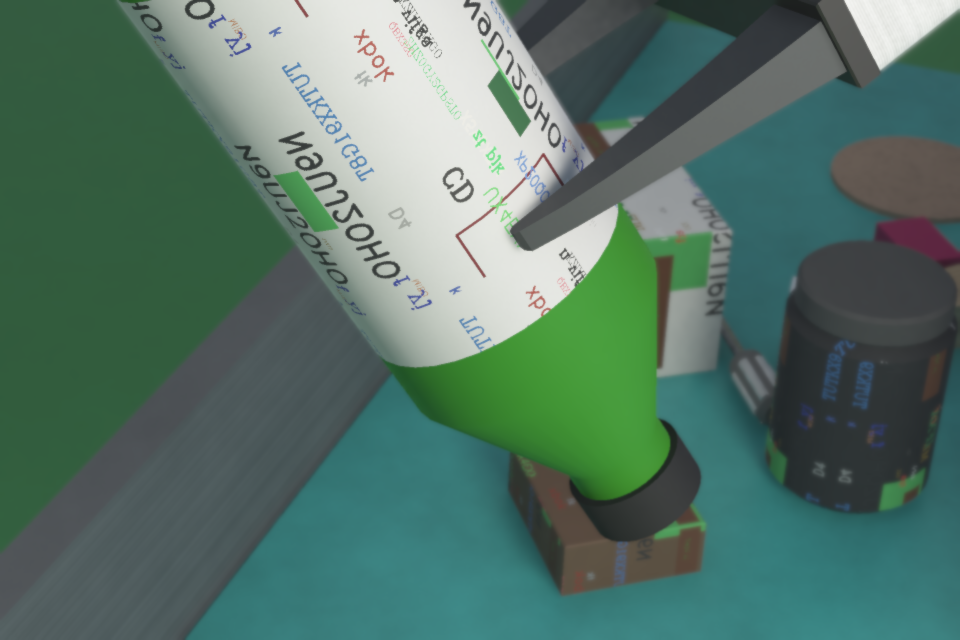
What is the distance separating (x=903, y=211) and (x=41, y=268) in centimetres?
149.0

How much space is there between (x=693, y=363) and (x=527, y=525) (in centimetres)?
15.8

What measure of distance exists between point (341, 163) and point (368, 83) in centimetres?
1.8

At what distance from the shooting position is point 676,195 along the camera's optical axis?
0.97 meters

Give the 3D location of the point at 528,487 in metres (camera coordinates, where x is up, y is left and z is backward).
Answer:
(-0.076, -0.022, -0.862)

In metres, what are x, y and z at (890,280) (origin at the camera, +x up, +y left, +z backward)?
(0.018, -0.185, -0.859)

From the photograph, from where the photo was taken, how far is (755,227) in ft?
3.66

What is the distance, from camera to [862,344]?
841 mm

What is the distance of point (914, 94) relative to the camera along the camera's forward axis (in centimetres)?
127.4

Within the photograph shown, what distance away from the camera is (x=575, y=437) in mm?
433

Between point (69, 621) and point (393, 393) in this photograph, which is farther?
point (393, 393)

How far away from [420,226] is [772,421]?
535 millimetres

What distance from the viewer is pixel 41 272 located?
7.801 feet

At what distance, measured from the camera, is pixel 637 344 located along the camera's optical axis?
0.42 m

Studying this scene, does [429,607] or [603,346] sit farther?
[429,607]

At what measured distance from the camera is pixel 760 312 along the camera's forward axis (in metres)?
1.04

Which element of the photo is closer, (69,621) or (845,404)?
(69,621)
